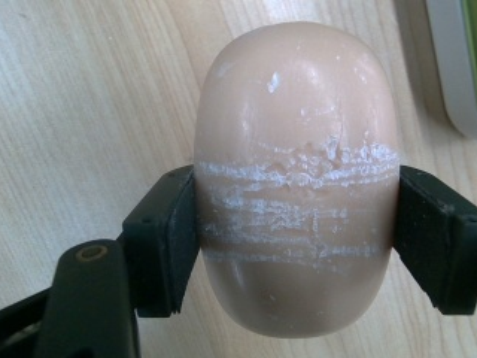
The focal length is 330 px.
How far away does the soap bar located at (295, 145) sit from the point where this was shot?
0.072 meters
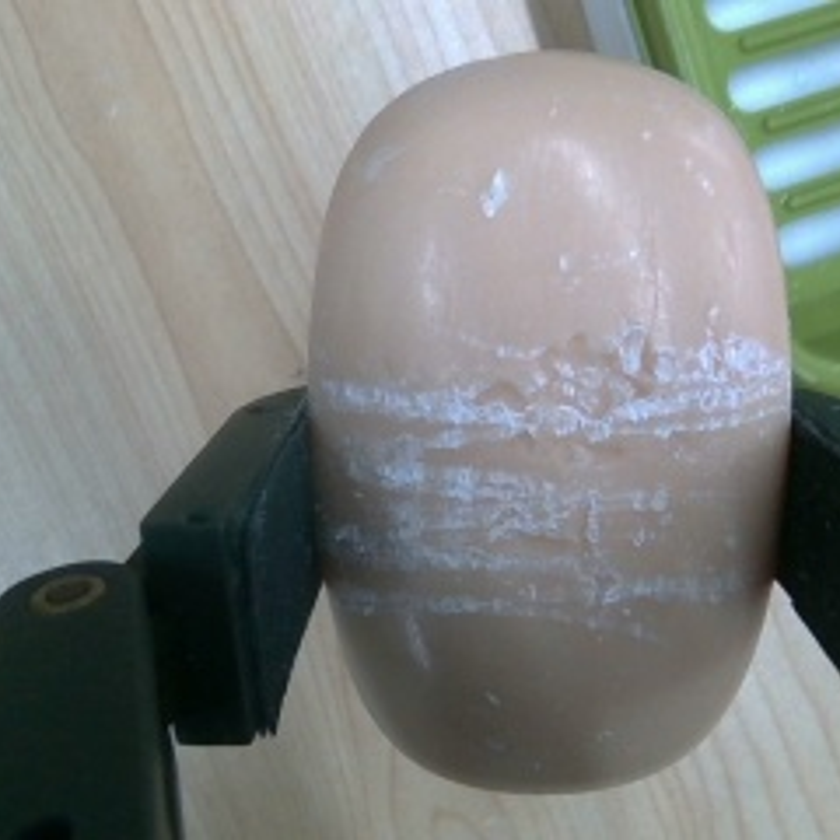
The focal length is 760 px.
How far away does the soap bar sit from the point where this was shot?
0.073 meters
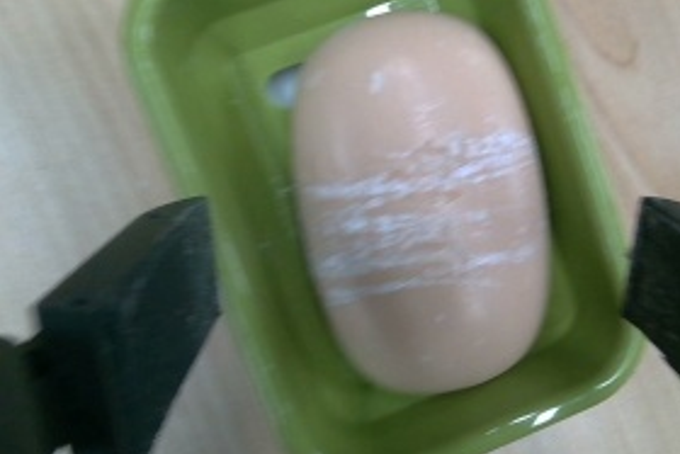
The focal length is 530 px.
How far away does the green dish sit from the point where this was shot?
0.129 meters
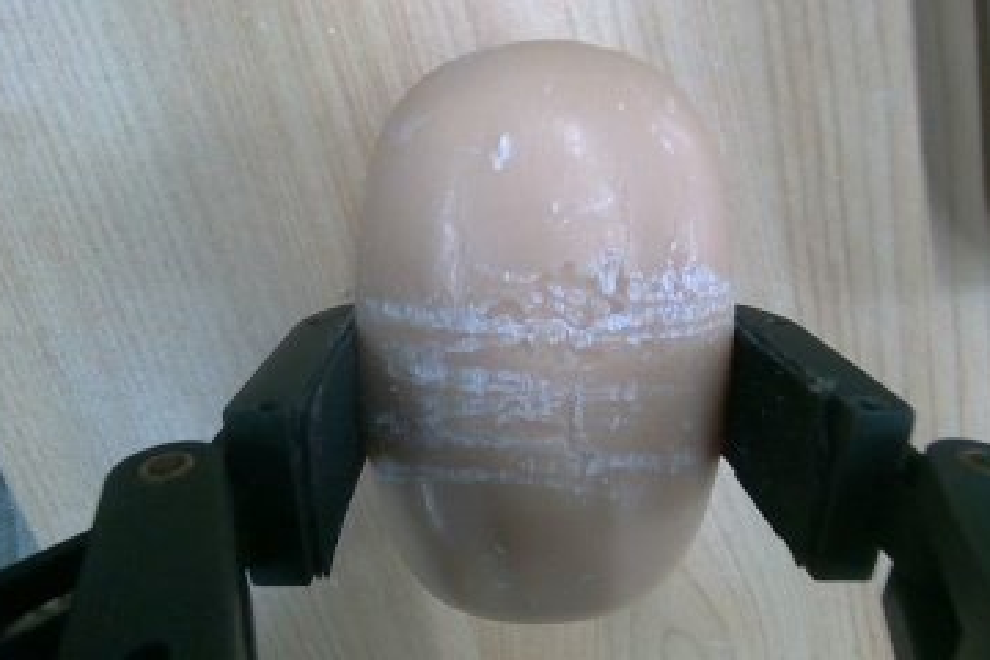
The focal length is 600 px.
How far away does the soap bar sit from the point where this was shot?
0.072 meters
